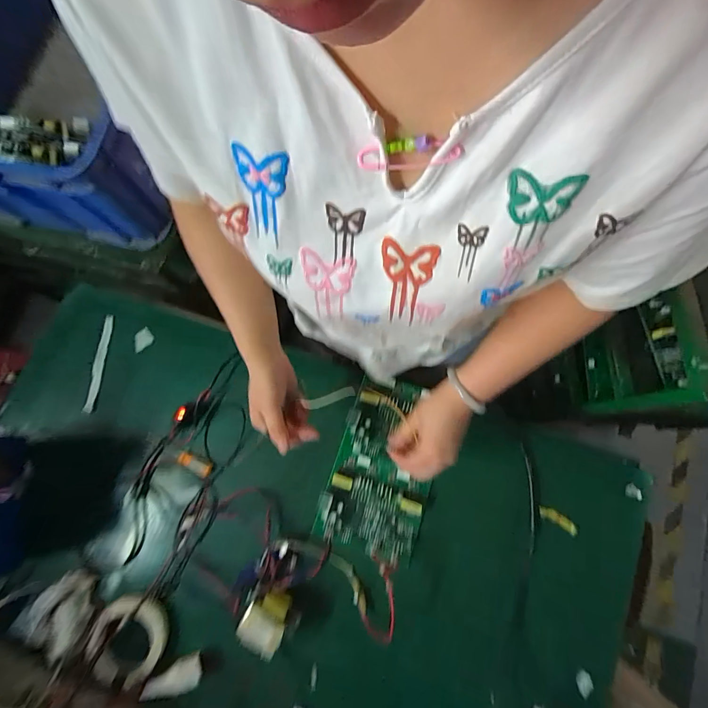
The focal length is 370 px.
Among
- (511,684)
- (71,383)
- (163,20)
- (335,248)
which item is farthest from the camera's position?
(71,383)

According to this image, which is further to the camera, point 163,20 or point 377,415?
point 377,415

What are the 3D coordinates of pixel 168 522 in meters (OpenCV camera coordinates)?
(-0.288, 0.262, 0.573)

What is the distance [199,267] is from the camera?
1.428 ft

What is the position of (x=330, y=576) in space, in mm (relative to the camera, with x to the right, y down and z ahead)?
(-35, 330, 547)

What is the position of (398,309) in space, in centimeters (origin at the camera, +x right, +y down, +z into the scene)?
(3.5, -3.5, 29.3)

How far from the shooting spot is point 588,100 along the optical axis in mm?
171

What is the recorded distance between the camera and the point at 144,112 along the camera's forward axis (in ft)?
0.780

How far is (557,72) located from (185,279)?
0.713 meters

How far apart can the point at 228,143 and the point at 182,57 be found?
4.6 centimetres

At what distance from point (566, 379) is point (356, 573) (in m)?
0.506

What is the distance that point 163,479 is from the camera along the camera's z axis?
0.577 metres

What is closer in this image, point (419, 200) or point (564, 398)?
point (419, 200)

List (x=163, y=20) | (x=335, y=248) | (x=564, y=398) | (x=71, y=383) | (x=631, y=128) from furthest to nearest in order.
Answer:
(x=564, y=398) → (x=71, y=383) → (x=335, y=248) → (x=163, y=20) → (x=631, y=128)

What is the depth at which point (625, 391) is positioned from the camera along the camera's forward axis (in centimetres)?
57.4

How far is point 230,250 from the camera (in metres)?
0.436

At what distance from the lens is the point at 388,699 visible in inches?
19.98

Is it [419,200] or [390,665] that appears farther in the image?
[390,665]

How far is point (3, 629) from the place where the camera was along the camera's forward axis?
0.509m

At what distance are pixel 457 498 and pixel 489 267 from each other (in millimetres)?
441

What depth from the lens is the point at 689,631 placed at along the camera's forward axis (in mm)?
1166

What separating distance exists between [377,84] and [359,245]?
9.9 cm

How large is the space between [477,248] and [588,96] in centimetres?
9.0
